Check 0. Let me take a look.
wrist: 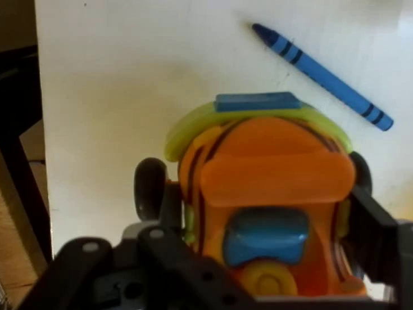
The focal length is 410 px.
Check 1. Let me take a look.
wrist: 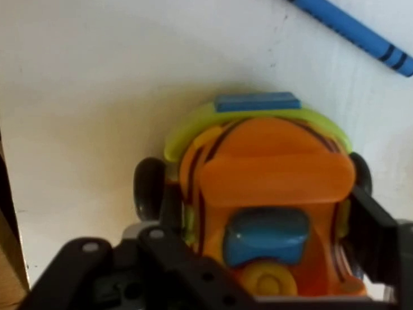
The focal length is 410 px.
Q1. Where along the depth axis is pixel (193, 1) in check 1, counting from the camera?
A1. roughly 16.1 cm

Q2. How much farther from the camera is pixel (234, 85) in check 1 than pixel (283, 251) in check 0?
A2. 3.0 cm

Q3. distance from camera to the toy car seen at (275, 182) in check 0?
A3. roughly 13.9 cm

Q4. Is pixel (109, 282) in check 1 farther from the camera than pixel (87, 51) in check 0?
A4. no

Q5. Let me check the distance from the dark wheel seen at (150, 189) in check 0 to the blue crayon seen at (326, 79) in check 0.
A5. roughly 10.0 cm

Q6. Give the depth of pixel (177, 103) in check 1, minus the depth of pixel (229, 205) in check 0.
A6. 3.7 cm

